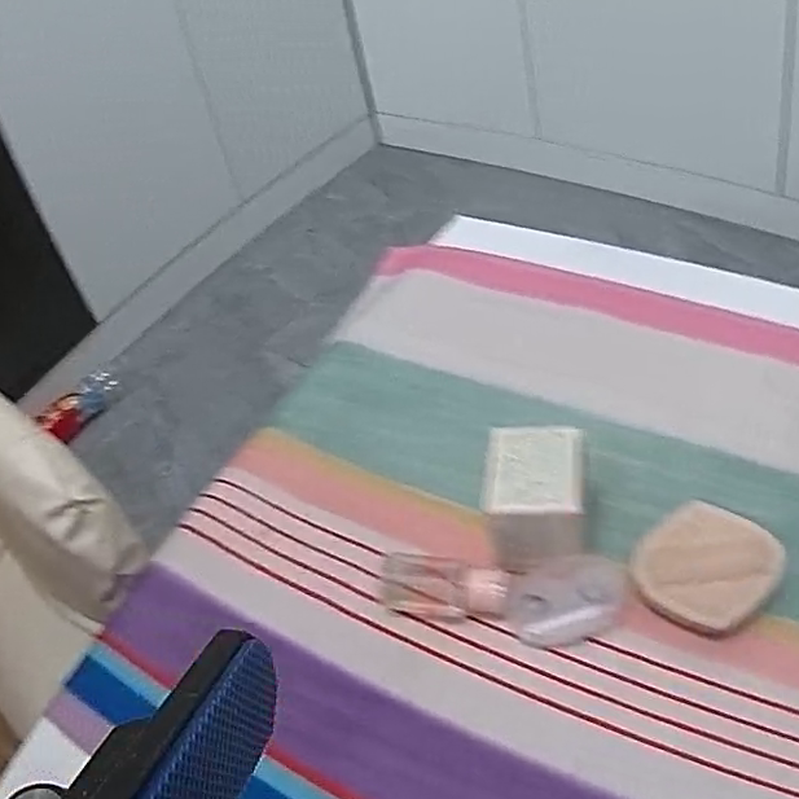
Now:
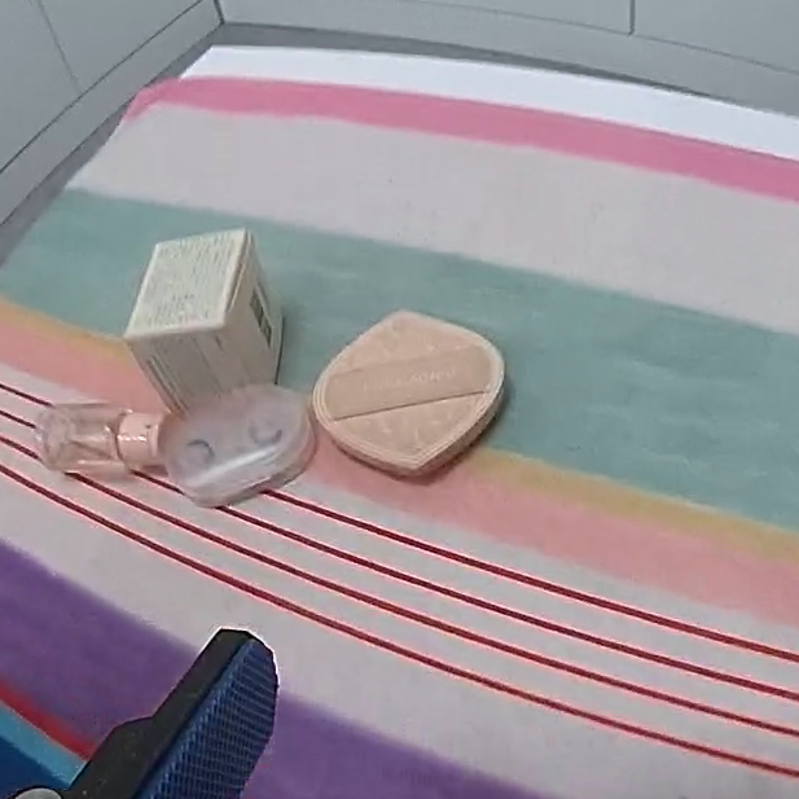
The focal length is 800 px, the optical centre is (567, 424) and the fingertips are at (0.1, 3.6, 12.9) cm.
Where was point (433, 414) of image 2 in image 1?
[732, 588]
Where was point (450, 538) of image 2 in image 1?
[741, 680]
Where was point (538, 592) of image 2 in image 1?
out of view
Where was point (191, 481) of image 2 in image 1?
[527, 628]
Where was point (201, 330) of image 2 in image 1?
[555, 512]
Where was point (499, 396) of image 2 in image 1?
[780, 576]
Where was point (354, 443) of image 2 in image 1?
[670, 606]
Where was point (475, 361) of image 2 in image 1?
[762, 548]
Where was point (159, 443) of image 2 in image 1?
[506, 598]
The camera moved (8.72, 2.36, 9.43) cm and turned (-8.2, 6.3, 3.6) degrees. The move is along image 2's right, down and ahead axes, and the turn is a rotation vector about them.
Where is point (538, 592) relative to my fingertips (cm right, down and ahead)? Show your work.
Same point in image 1: out of view, so can't triangulate
Depth by eye ≈ 25.7 cm
Right of the camera = (x − centre x) × depth / focal length = (538 − 567) × 25.7 / 800 = -0.9 cm
Down from the camera = (y − centre y) × depth / focal length = (592 − 424) × 25.7 / 800 = 5.4 cm
From the fingertips = (right, down, depth) − fingertips = (-0.9, 5.4, 25.7) − (0.1, 3.6, 12.9) = (-1.0, 1.8, 12.8) cm
Would the fingertips close on that exact spot? no
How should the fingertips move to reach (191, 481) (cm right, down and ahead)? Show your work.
Same point in image 1: (527, 628)
Lens distortion: too large to triangulate
Depth by eye ≈ 27.3 cm
Right of the camera ≈ -14.0 cm
Down from the camera ≈ 2.1 cm
From the fingertips = (right, down, depth) − fingertips = (-14.0, 2.1, 27.3) − (0.1, 3.6, 12.9) = (-14.1, -1.5, 14.4) cm
Would the fingertips close on that exact spot? no
